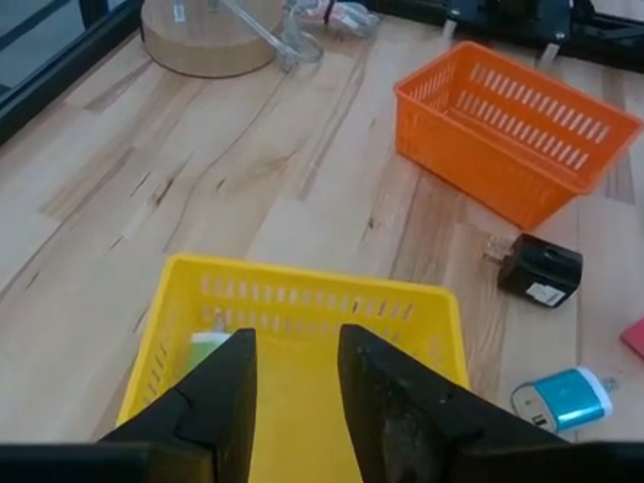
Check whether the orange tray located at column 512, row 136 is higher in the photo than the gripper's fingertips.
yes
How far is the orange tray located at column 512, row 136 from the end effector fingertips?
38.8 centimeters
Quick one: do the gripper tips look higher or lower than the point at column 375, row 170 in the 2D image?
lower
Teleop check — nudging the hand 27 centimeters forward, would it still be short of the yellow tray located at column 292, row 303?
no
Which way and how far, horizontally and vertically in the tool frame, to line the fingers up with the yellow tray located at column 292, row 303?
right: 0.8 centimeters, down: 5.4 centimeters
